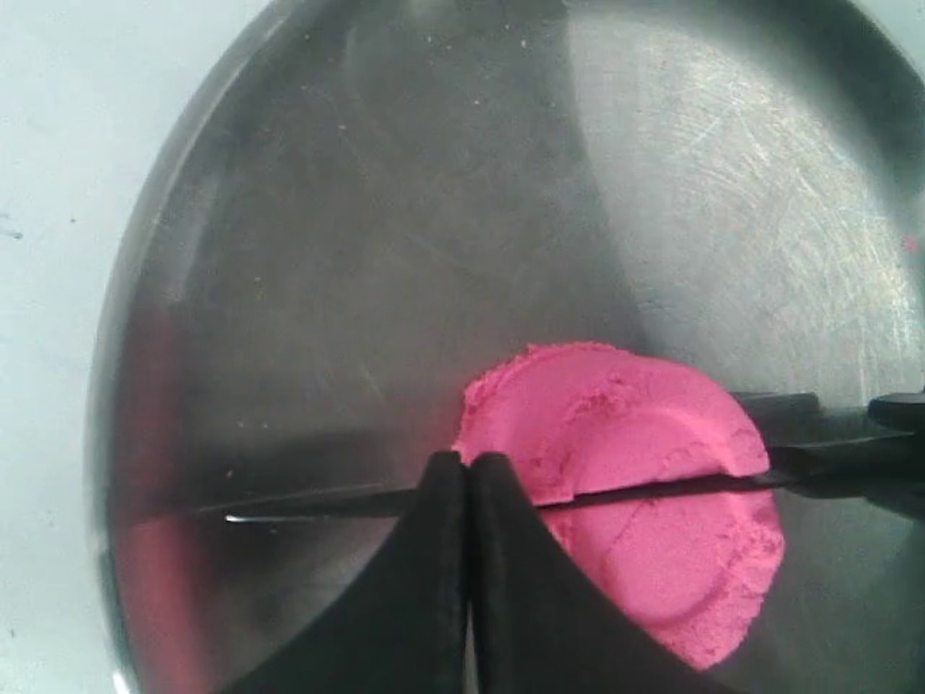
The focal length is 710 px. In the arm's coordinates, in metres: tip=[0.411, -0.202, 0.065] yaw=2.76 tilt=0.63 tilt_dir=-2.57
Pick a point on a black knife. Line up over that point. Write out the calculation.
Black knife: pixel (320, 503)
Where the gripper would land: (406, 485)
Offset right in the image: about -0.018 m
Offset up in the image: about -0.003 m
Image right, in the arm's axes = (cos(yaw), sin(yaw)) = (cos(2.76), sin(2.76)) = (-0.928, 0.372)
Image up, in the arm's axes = (-sin(yaw), cos(yaw)) = (-0.372, -0.928)
Move = offset right * image right + offset up * image up = -0.018 * (-0.928, 0.372) + (-0.003) * (-0.372, -0.928) = (0.018, -0.004) m
New position = tip + move = (0.411, -0.202) + (0.018, -0.004) = (0.429, -0.206) m
Distance to move = sqrt(0.018^2 + (-0.004)^2) = 0.018 m
Lined up before moving (within 0.02 m)? 0.018 < 0.02, so yes
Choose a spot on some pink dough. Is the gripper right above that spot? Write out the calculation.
Pink dough: pixel (643, 548)
Where the gripper would land: (406, 485)
Offset right in the image: about 0.039 m
Offset up in the image: about -0.010 m
Image right, in the arm's axes = (cos(yaw), sin(yaw)) = (cos(2.76), sin(2.76)) = (-0.928, 0.372)
Image up, in the arm's axes = (-sin(yaw), cos(yaw)) = (-0.372, -0.928)
Move = offset right * image right + offset up * image up = 0.039 * (-0.928, 0.372) + (-0.010) * (-0.372, -0.928) = (-0.032, 0.024) m
New position = tip + move = (0.411, -0.202) + (-0.032, 0.024) = (0.379, -0.178) m
Distance to move = sqrt((-0.032)^2 + 0.024^2) = 0.040 m
Lined up (within 0.02 m)? 0.040 >= 0.02, so no
